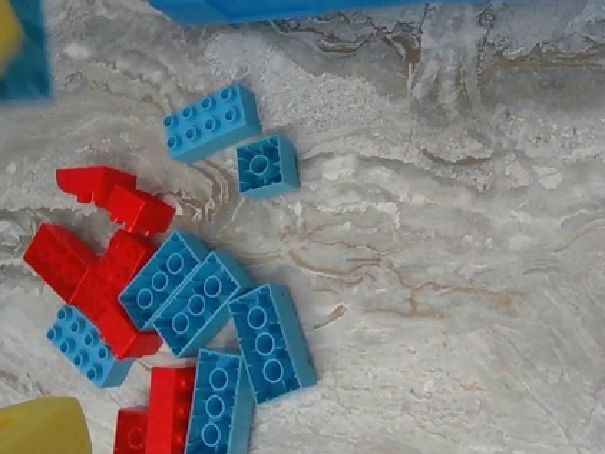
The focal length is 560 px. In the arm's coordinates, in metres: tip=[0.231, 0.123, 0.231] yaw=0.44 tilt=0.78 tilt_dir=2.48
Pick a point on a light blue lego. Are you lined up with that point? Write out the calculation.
Light blue lego: pixel (75, 335)
Going straight down, the gripper lands at: (535, 365)
Offset right in the picture ≈ -0.302 m
Offset up in the picture ≈ 0.020 m
Picture right, in the arm's axes = (cos(yaw), sin(yaw)) = (cos(0.44), sin(0.44)) = (0.905, 0.426)
Picture up, in the arm's axes = (-sin(yaw), cos(yaw)) = (-0.426, 0.905)
Move = offset right × picture right + offset up × picture up = -0.302 × (0.905, 0.426) + 0.020 × (-0.426, 0.905) = (-0.282, -0.111) m
Target = tip + move = (0.231, 0.123) + (-0.282, -0.111) = (-0.051, 0.012) m
Length of the move = √((-0.282)² + (-0.111)²) = 0.303 m
Lined up (within 0.02 m)? 0.303 ≥ 0.02, so no
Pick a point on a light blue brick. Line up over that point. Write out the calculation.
Light blue brick: pixel (273, 343)
Going straight down, the gripper lands at: (535, 365)
Offset right in the picture ≈ -0.148 m
Offset up in the picture ≈ 0.013 m
Picture right, in the arm's axes = (cos(yaw), sin(yaw)) = (cos(0.44), sin(0.44)) = (0.905, 0.426)
Picture up, in the arm's axes = (-sin(yaw), cos(yaw)) = (-0.426, 0.905)
Move = offset right × picture right + offset up × picture up = -0.148 × (0.905, 0.426) + 0.013 × (-0.426, 0.905) = (-0.139, -0.051) m
Target = tip + move = (0.231, 0.123) + (-0.139, -0.051) = (0.092, 0.072) m
Length of the move = √((-0.139)² + (-0.051)²) = 0.148 m
Lined up before moving (within 0.02 m)? 0.148 ≥ 0.02, so no
